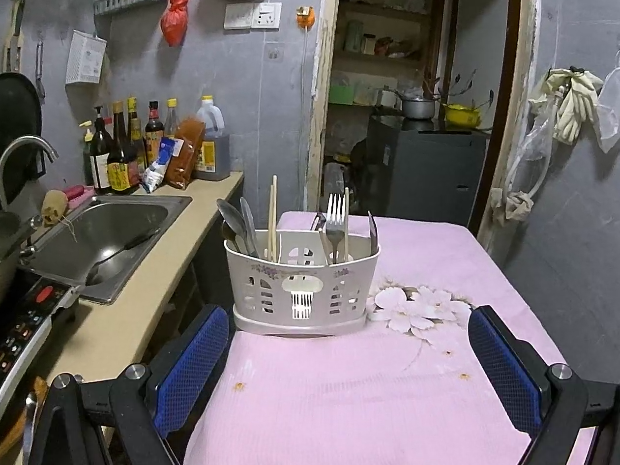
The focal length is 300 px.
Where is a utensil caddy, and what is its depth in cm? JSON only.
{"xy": [267, 289], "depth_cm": 34.3}
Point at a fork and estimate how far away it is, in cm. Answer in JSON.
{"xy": [335, 220], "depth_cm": 39.0}
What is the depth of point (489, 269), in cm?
58.7
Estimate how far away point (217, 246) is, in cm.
104.1
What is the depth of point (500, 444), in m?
0.238
